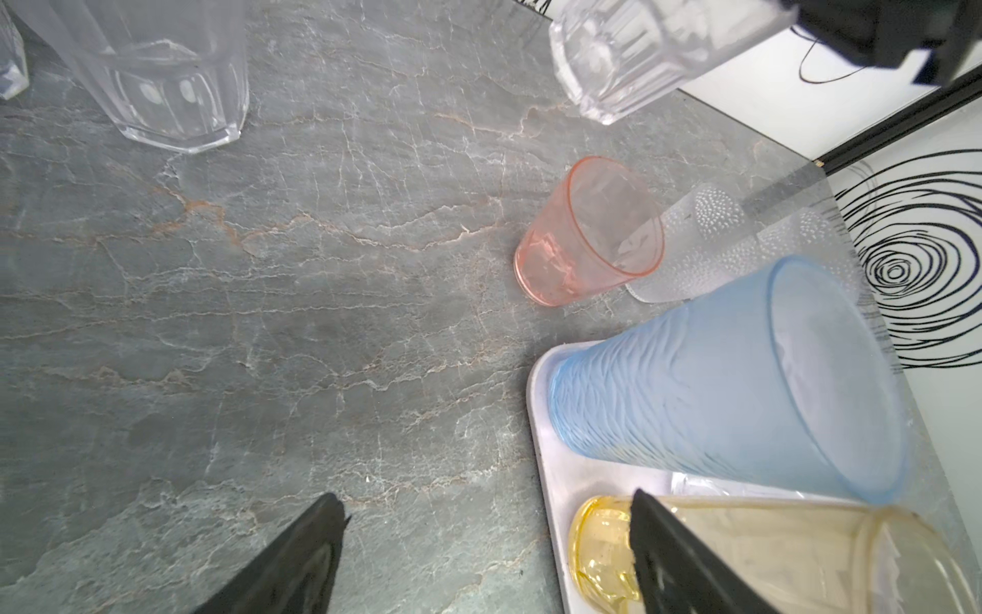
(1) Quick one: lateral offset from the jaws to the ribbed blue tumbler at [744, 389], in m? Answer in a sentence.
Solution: In the left-right direction, the ribbed blue tumbler at [744, 389] is displaced from the claw by 0.087 metres to the right.
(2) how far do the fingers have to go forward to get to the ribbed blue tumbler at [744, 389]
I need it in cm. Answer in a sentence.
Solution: Along the tool axis, the ribbed blue tumbler at [744, 389] sits beyond the tool tip by 3.0 centimetres.
